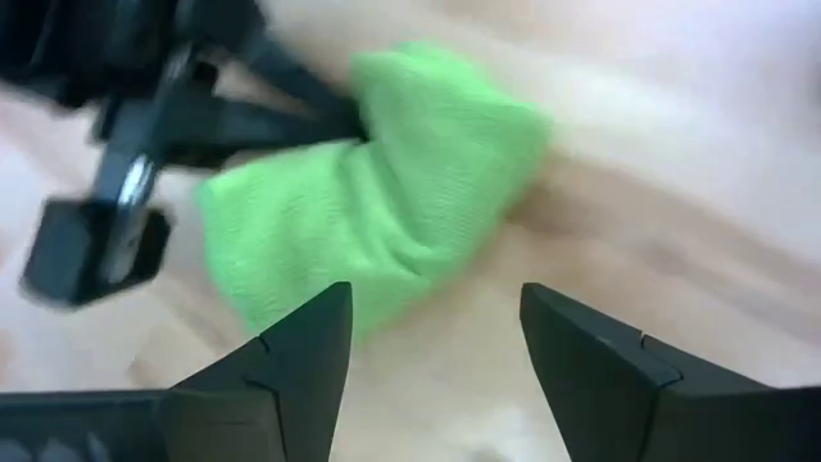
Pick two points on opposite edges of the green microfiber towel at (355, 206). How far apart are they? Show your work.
Real size ≈ 10.9 cm
Endpoints: (237, 307), (495, 89)
Size in pixels = √((495 - 237)² + (307 - 89)²) = 338 px
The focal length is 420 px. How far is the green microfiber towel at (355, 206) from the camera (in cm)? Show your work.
Depth = focal length × real size / size in pixels = 420 × 10.9 / 338 = 13.5 cm
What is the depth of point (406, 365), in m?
0.16
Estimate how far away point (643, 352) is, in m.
0.07
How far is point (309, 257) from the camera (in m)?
0.13
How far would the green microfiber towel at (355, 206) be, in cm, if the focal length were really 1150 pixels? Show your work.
Depth = focal length × real size / size in pixels = 1150 × 10.9 / 338 = 37.1 cm
